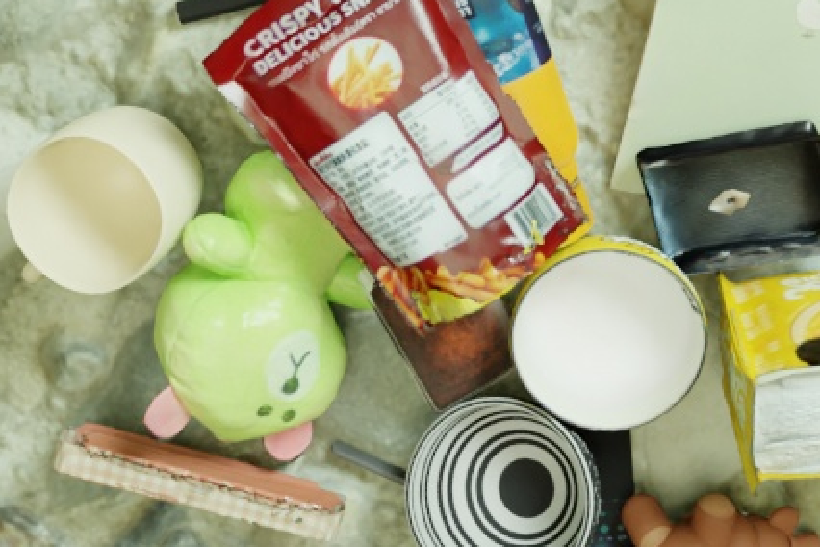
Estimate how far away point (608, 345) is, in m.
1.04
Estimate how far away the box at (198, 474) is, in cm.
110.7
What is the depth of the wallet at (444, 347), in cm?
106.6
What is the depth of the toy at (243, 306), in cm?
106.3
